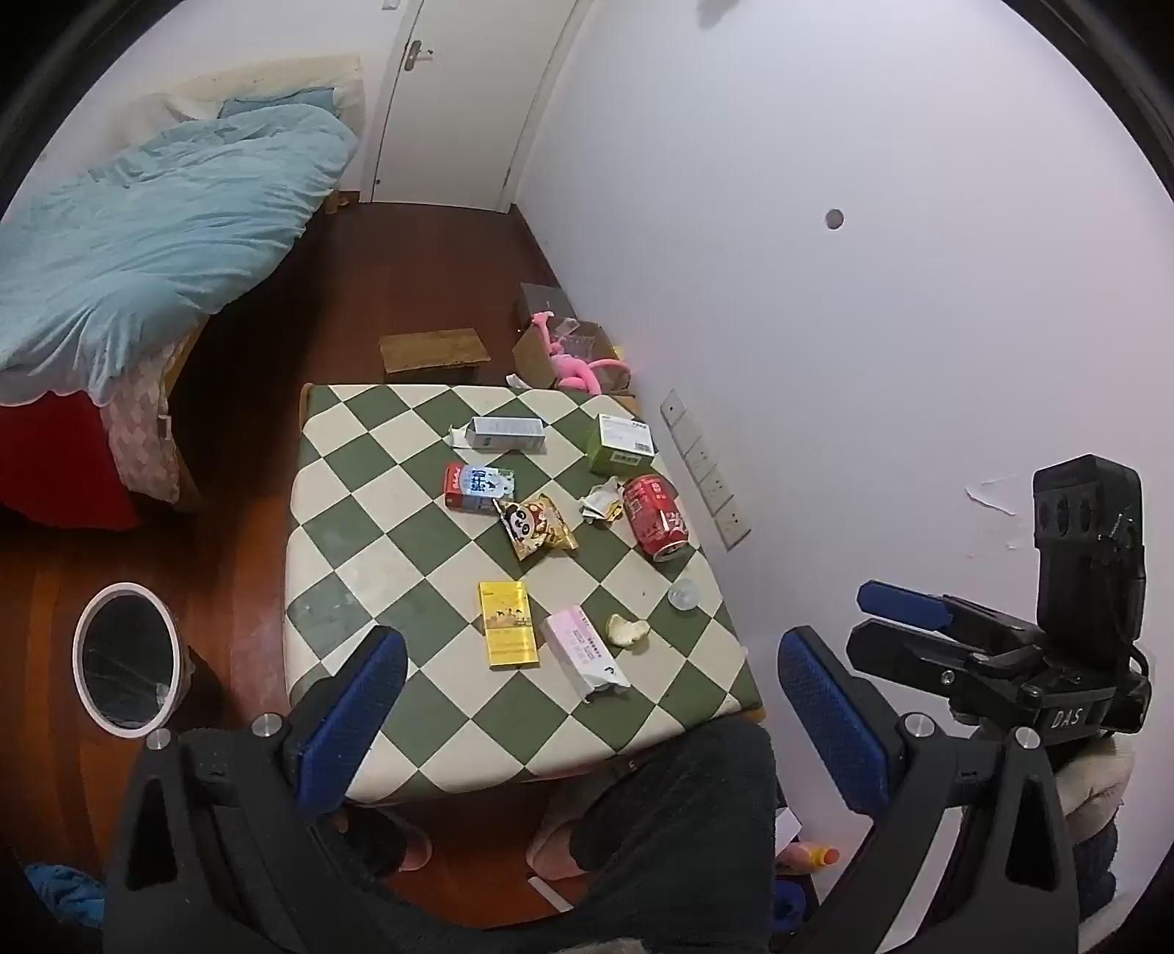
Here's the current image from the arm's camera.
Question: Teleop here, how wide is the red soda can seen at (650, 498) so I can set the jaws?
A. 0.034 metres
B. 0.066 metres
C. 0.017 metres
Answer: B.

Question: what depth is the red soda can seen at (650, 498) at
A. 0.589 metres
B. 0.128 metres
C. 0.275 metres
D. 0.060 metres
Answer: A.

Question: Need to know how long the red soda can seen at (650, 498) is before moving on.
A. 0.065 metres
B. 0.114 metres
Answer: B.

